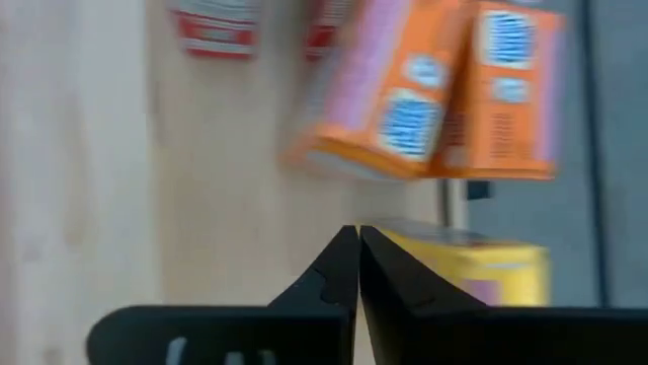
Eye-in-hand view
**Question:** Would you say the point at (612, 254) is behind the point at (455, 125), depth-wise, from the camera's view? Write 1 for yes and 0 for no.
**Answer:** 1

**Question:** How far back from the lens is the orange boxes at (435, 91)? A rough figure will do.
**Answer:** Looks like 5 in.

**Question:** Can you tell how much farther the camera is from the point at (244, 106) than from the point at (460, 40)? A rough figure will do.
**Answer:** Around 4 in deeper.

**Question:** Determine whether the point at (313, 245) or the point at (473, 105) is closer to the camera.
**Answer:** The point at (473, 105), I think.

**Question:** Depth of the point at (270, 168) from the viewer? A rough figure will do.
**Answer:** Roughly 9 in from the viewpoint.

